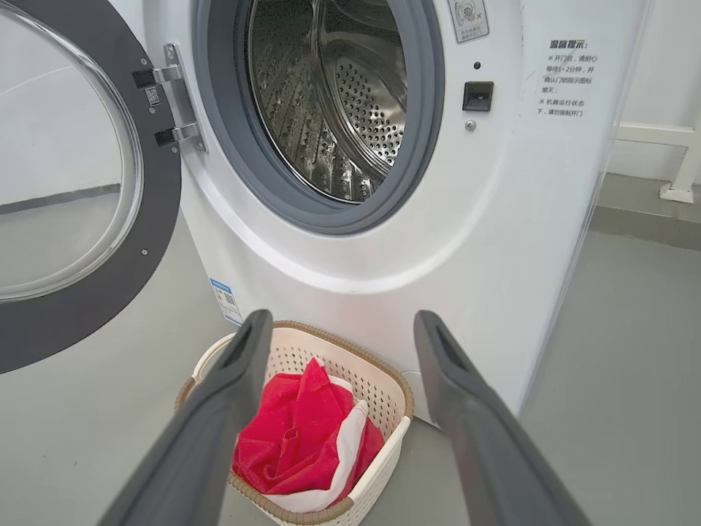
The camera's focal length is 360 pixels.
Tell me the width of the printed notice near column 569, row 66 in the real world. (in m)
About 0.032m.
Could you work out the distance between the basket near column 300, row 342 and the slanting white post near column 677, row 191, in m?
Approximately 1.031m.
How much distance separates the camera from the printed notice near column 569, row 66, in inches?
9.3in, roughly.
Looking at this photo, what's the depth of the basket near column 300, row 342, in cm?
Around 59.5cm.
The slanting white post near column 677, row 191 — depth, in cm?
88.5cm or so.
